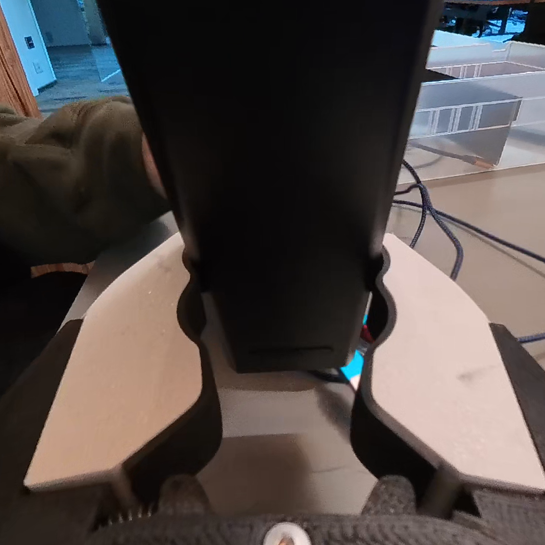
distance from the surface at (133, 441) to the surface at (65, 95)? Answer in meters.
approximately 5.327 m

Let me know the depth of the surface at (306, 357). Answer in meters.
approximately 0.142 m

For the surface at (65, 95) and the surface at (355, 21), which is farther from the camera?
the surface at (65, 95)

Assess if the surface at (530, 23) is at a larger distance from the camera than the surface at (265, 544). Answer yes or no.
yes

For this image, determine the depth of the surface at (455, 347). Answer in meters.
approximately 0.083 m

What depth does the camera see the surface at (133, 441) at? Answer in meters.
approximately 0.068 m

